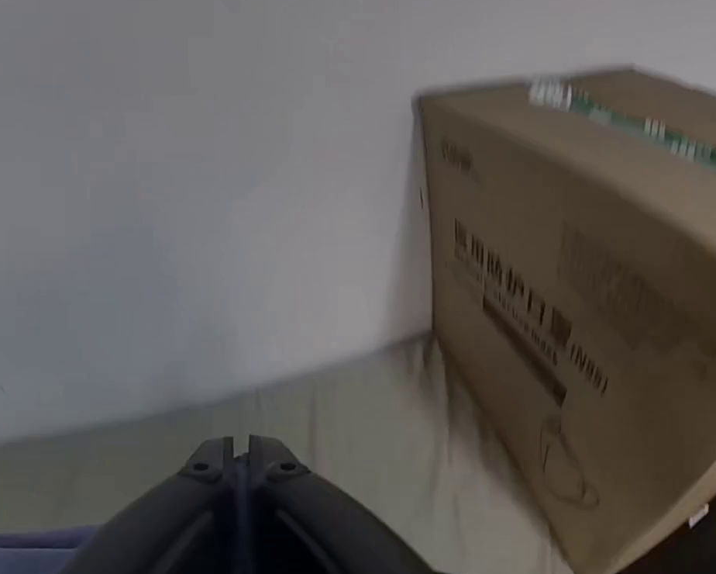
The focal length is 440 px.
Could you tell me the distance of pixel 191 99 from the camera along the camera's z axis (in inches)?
22.46

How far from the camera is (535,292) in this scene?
21.69 inches

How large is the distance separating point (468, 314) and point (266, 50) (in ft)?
1.774

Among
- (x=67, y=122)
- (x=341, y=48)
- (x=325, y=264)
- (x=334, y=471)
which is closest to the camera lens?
(x=67, y=122)

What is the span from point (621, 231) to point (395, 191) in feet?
1.495

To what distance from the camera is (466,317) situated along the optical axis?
0.778m

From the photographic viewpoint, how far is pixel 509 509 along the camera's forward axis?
607 mm

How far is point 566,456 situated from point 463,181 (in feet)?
1.357

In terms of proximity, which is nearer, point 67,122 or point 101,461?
point 67,122

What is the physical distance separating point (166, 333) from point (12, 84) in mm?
516

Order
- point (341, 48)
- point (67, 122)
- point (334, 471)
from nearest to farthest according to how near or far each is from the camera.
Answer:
point (67, 122) < point (341, 48) < point (334, 471)

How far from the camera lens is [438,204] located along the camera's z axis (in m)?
0.753

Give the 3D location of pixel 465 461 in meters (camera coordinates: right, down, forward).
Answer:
(0.186, 0.280, 0.688)

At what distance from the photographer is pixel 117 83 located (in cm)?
51.4

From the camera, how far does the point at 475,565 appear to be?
21.35 inches

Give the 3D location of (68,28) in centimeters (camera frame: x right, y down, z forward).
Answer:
(-38.0, -36.5, 44.4)

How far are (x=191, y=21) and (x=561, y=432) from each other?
75.5 centimetres

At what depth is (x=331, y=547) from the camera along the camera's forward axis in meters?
0.070

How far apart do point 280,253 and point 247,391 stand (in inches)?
11.80

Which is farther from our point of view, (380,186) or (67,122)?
(380,186)

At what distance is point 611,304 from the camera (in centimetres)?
41.6

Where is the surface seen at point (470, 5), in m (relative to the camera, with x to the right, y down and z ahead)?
(0.216, -0.454, 0.634)

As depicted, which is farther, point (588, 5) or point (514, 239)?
point (588, 5)
